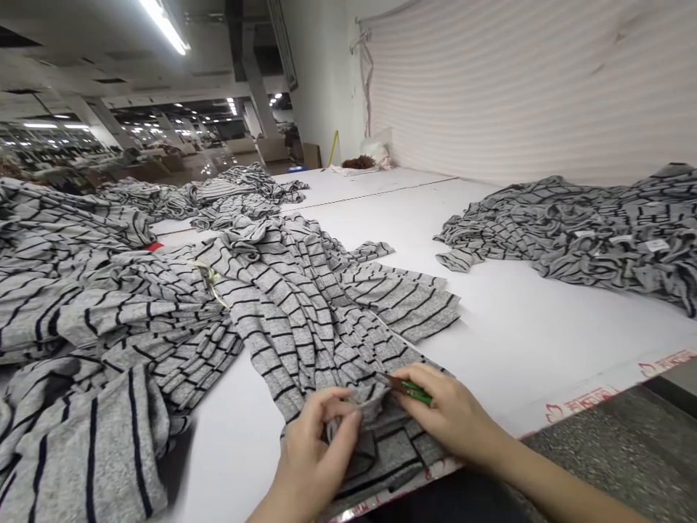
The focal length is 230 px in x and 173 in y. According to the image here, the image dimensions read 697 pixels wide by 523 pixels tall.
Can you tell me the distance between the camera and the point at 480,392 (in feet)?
1.18

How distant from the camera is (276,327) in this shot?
0.37m

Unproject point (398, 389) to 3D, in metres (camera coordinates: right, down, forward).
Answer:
(0.055, 0.189, 0.255)

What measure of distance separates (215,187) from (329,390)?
1.44 m

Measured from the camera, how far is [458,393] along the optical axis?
239mm

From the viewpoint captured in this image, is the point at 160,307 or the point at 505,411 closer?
the point at 505,411

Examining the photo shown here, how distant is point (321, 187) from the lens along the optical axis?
4.900 ft

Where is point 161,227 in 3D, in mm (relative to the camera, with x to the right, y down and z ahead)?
(-1009, -245, 1169)

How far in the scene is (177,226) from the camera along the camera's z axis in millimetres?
1159

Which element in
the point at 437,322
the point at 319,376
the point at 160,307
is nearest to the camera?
the point at 319,376

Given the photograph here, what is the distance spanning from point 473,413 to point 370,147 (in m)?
2.18

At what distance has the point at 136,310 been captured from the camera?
0.35 meters

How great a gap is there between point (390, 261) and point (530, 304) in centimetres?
34.0

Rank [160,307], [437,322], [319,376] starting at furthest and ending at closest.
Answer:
[437,322], [160,307], [319,376]

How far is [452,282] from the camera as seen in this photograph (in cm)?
58.5

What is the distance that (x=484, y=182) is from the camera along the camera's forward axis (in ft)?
4.22

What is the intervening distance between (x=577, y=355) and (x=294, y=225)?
2.091 ft

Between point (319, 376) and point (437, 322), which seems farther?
point (437, 322)

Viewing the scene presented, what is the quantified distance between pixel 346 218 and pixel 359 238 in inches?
9.67

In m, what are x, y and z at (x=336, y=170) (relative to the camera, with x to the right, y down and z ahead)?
(-0.107, -1.005, 1.868)

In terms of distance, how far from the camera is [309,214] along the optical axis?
3.587 ft

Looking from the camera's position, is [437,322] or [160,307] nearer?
[160,307]

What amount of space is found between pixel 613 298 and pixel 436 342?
430mm
